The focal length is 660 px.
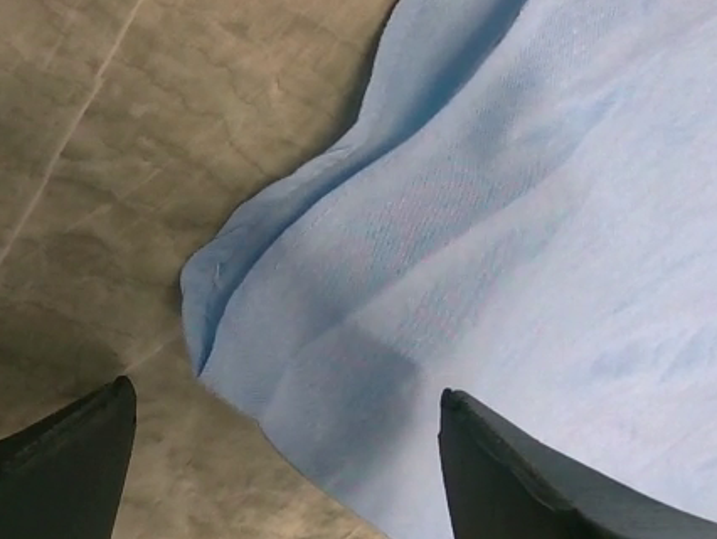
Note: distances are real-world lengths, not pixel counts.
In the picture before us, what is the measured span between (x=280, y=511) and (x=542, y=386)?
99 mm

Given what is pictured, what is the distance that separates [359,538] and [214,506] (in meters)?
0.062

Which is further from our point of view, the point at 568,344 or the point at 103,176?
the point at 568,344

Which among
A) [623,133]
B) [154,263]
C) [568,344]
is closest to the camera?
[154,263]

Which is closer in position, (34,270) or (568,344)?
(34,270)

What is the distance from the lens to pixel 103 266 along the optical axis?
13.3cm

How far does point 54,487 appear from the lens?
0.100 meters

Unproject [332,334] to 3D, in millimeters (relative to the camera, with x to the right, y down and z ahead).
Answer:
(-7, 17, 168)

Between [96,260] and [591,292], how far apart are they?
15.5cm

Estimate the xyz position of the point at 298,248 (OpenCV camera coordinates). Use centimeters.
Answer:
(-1.4, -0.5, 15.2)

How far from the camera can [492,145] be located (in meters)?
0.171

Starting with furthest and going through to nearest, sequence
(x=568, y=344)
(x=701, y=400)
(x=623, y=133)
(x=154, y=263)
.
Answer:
(x=701, y=400)
(x=568, y=344)
(x=623, y=133)
(x=154, y=263)

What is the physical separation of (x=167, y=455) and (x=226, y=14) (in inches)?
4.09

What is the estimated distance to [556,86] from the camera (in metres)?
0.174

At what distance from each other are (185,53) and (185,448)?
9.5 cm

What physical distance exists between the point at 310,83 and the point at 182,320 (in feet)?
0.193

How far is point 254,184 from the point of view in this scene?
0.143 metres

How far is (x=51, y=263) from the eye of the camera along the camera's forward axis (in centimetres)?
12.7

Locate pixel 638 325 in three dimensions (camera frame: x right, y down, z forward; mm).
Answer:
(99, 20, 239)

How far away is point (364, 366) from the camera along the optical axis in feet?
0.581

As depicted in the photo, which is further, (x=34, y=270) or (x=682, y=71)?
(x=682, y=71)

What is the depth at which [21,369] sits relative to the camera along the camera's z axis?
13.2 cm

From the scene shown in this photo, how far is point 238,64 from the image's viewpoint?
0.130 meters
